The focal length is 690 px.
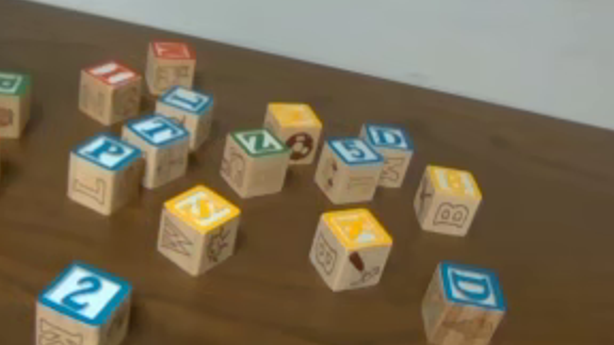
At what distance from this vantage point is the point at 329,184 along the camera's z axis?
440mm

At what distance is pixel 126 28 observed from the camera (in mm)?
592

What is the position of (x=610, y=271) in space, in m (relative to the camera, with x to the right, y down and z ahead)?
(0.192, 0.063, 0.449)

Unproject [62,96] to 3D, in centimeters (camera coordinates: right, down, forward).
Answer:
(-17.0, -5.3, 47.2)

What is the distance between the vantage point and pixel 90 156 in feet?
1.207

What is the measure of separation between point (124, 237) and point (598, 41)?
17.39 inches

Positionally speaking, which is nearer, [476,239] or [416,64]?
[476,239]

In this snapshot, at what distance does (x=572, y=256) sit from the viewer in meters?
0.453

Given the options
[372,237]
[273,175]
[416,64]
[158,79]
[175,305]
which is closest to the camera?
[175,305]

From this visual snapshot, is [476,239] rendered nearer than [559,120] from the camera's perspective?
Yes

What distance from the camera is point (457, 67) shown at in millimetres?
616

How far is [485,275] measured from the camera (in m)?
0.358

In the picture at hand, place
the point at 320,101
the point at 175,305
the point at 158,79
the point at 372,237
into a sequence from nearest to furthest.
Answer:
the point at 175,305, the point at 372,237, the point at 158,79, the point at 320,101

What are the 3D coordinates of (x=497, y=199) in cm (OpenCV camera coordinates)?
(13.3, 1.8, 49.2)

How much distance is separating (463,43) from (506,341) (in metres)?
0.311

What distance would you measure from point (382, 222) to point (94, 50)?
27.4 cm

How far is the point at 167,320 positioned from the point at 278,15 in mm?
344

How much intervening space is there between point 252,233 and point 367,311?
0.261 ft

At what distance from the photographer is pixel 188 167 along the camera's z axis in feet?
1.427

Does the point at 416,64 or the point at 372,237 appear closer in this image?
the point at 372,237

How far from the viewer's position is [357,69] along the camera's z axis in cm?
62.1

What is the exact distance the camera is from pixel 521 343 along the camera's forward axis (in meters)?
0.370

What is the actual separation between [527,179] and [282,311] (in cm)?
25.9
